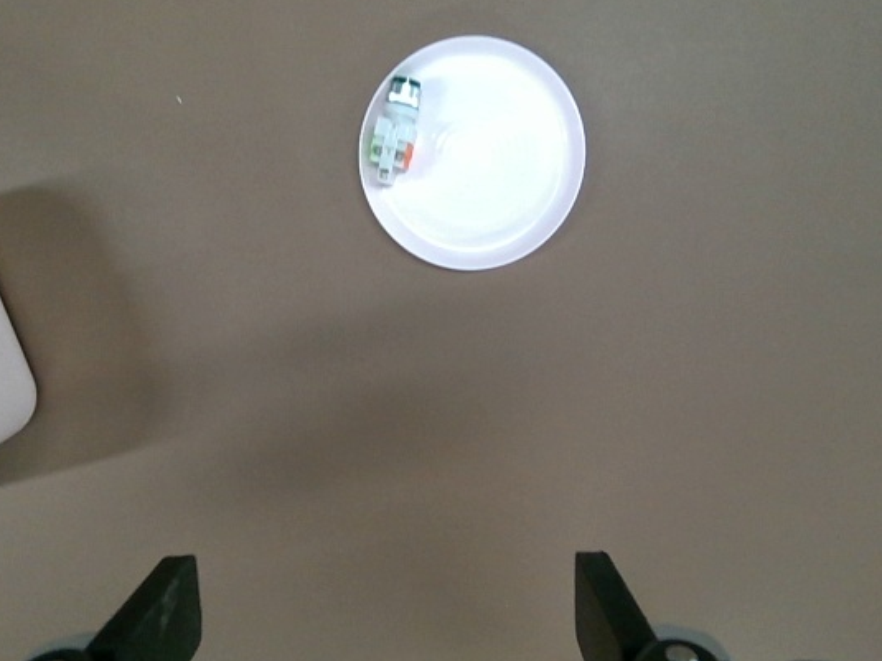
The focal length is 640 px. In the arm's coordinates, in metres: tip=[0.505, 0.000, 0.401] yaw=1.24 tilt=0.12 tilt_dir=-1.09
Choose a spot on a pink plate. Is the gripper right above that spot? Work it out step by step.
Pink plate: at (508, 150)
Spot straight below the gripper: (448, 309)
Gap right in the image ≈ 0.050 m
Gap up in the image ≈ 0.135 m
Image right, in the arm's axes = (cos(yaw), sin(yaw)) = (cos(1.24), sin(1.24)) = (0.325, 0.946)
Image up, in the arm's axes = (-sin(yaw), cos(yaw)) = (-0.946, 0.325)
Move = gap right × image right + gap up × image up = 0.050 × (0.325, 0.946) + 0.135 × (-0.946, 0.325) = (-0.111, 0.091) m
Target = tip + move = (0.505, 0.000) + (-0.111, 0.091) = (0.394, 0.091) m
Distance to move = √((-0.111)² + 0.091²) = 0.144 m
Lined up (within 0.02 m)? 0.144 ≥ 0.02, so no
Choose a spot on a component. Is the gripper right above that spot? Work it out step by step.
Component: at (393, 134)
Spot straight below the gripper: (448, 309)
Gap right in the image ≈ -0.041 m
Gap up in the image ≈ 0.145 m
Image right, in the arm's axes = (cos(yaw), sin(yaw)) = (cos(1.24), sin(1.24)) = (0.325, 0.946)
Image up, in the arm's axes = (-sin(yaw), cos(yaw)) = (-0.946, 0.325)
Move = gap right × image right + gap up × image up = -0.041 × (0.325, 0.946) + 0.145 × (-0.946, 0.325) = (-0.150, 0.008) m
Target = tip + move = (0.505, 0.000) + (-0.150, 0.008) = (0.355, 0.008) m
Distance to move = √((-0.150)² + 0.008²) = 0.150 m
Lined up (within 0.02 m)? 0.150 ≥ 0.02, so no
